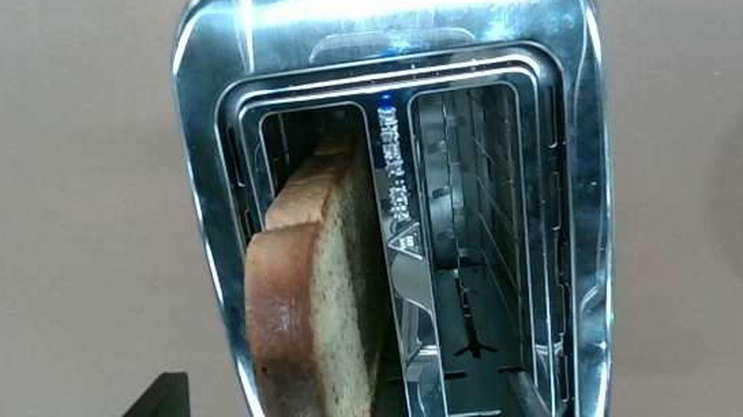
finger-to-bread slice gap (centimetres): 3
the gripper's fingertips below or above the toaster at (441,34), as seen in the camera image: below
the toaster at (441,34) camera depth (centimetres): 17
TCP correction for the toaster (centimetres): right: 3, up: 11
